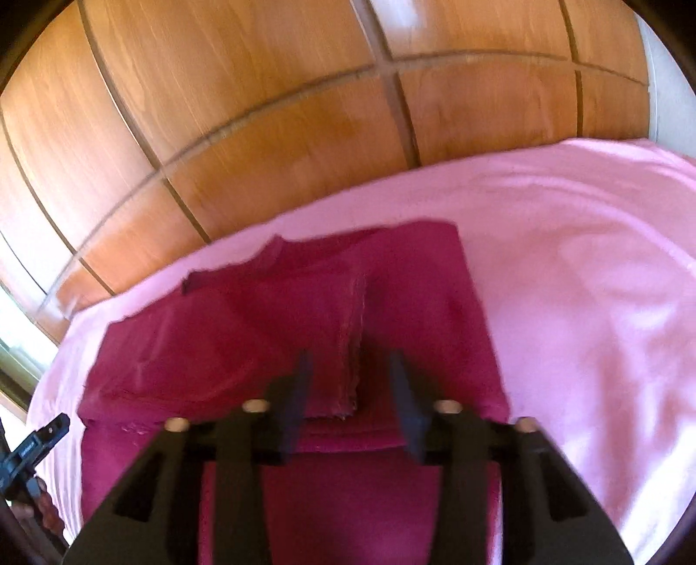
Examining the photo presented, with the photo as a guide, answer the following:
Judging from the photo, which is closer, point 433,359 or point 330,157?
point 433,359

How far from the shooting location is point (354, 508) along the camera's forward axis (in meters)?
0.095

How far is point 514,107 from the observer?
0.295m

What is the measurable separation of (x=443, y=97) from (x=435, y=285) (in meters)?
0.333

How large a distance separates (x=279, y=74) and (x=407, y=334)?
36.1 cm

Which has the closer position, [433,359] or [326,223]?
[433,359]

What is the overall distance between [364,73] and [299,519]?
44.9 cm

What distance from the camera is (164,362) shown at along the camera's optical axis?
0.542 feet

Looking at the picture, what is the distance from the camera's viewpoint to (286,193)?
40.1 cm

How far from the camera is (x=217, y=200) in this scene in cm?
39.2

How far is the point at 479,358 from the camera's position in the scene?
0.107m

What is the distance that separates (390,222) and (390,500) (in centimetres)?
24.0

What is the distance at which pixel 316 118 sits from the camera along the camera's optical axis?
0.320 m

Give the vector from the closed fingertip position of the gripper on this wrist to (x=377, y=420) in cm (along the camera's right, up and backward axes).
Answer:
(1.3, -2.3, 1.7)

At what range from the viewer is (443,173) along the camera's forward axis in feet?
1.049

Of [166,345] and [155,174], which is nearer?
[166,345]

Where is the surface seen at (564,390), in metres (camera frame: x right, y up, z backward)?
(0.115, -0.052, -0.099)

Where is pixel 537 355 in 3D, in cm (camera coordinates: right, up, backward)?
(10.6, -3.6, -11.9)

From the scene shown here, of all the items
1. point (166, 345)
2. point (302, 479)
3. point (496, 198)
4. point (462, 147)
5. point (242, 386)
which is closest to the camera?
point (302, 479)

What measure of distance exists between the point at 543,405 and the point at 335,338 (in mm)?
120

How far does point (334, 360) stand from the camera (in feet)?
0.438

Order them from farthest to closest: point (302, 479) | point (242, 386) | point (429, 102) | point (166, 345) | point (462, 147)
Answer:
point (462, 147) → point (429, 102) → point (166, 345) → point (242, 386) → point (302, 479)

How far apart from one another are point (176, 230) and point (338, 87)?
373 millimetres

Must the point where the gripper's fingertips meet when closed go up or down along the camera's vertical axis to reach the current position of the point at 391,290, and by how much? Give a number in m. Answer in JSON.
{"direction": "up", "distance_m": 0.037}

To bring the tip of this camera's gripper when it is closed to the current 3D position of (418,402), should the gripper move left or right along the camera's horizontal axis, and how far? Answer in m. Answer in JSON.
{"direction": "right", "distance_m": 0.023}

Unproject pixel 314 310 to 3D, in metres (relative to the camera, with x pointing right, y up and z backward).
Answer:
(-0.020, -0.012, -0.161)

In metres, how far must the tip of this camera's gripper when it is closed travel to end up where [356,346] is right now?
0.012
